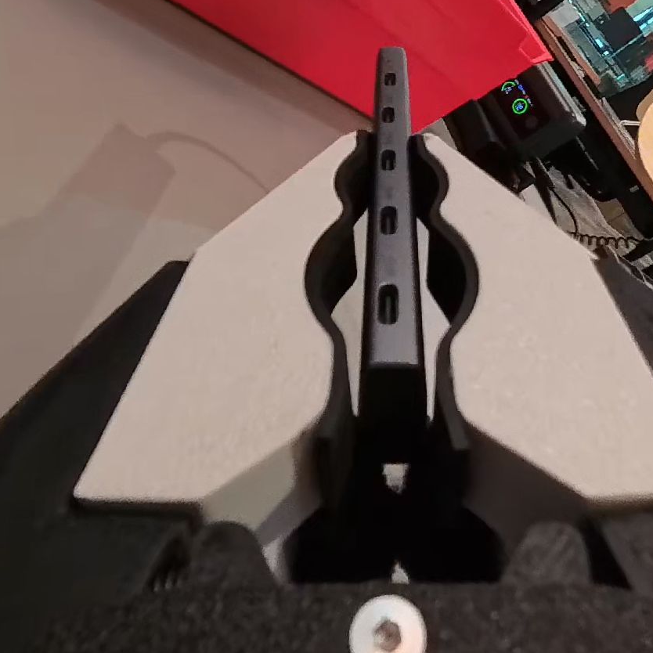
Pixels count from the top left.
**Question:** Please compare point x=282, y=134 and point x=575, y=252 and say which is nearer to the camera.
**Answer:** point x=575, y=252

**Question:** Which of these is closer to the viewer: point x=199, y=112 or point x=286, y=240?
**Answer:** point x=286, y=240

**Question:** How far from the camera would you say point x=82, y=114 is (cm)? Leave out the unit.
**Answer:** 19.3

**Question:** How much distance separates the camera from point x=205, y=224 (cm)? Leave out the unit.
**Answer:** 21.2

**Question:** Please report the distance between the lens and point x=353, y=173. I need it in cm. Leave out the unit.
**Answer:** 11.6

